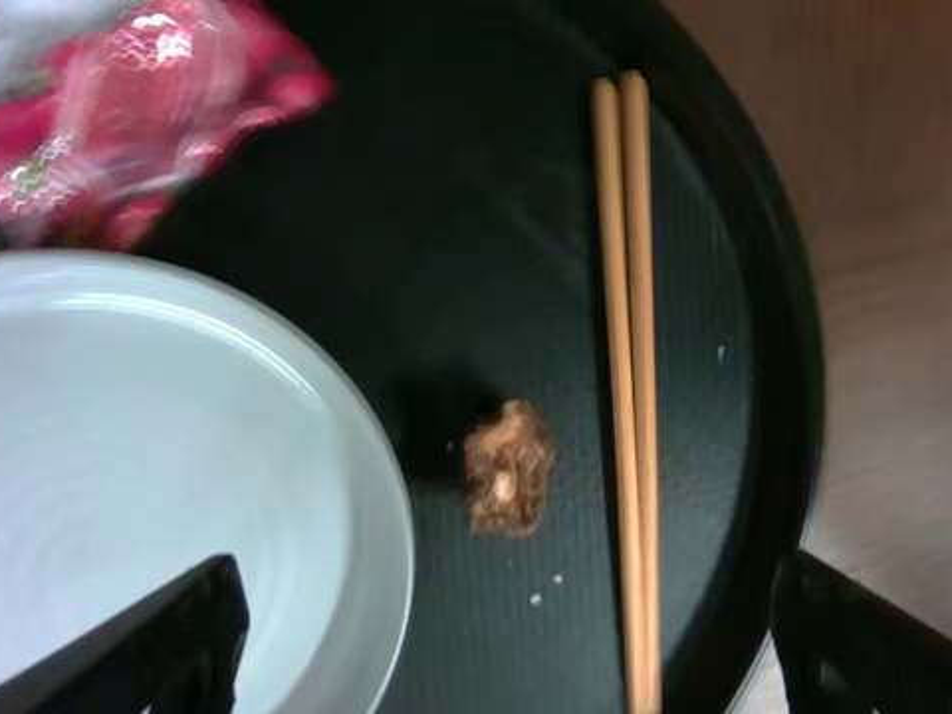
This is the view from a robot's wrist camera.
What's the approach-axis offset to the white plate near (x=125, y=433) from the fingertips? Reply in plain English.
Looks like 9.3 centimetres.
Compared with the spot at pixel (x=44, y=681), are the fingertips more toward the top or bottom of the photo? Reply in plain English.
The fingertips are nearer the top of the photo than the spot at pixel (x=44, y=681).
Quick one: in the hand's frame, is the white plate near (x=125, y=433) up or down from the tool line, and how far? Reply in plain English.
Move the gripper 3.3 centimetres down.
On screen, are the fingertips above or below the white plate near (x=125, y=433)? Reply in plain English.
The fingertips appear below the white plate near (x=125, y=433) in the photo.
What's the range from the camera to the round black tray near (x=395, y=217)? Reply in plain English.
21.5 centimetres from the camera.
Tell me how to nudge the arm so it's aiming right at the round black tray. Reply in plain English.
Jog 3.9 centimetres left and 2.0 centimetres up.
